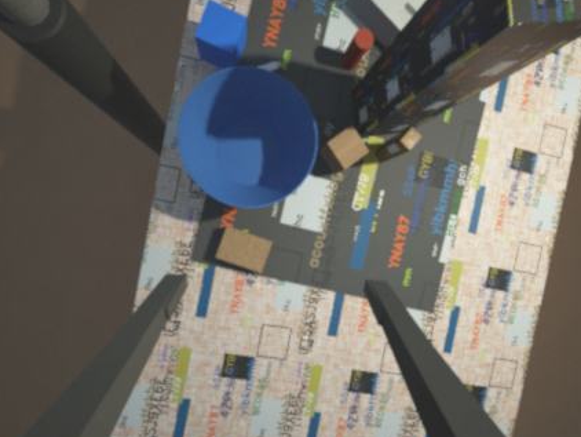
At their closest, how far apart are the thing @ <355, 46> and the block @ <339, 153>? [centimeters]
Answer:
9.6 centimeters
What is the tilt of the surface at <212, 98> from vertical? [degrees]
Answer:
26 deg
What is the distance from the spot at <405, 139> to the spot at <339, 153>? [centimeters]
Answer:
8.5 centimeters
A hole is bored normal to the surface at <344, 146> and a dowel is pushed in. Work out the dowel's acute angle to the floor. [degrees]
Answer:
90 deg
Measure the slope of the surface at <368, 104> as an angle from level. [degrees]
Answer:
90 deg
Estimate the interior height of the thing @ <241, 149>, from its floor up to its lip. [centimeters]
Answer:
7.0 centimeters
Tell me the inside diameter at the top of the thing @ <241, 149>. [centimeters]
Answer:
16.3 centimeters
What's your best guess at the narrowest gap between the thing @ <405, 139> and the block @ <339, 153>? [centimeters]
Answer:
2.7 centimeters
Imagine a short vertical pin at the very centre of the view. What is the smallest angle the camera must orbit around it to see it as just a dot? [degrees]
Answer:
10 deg
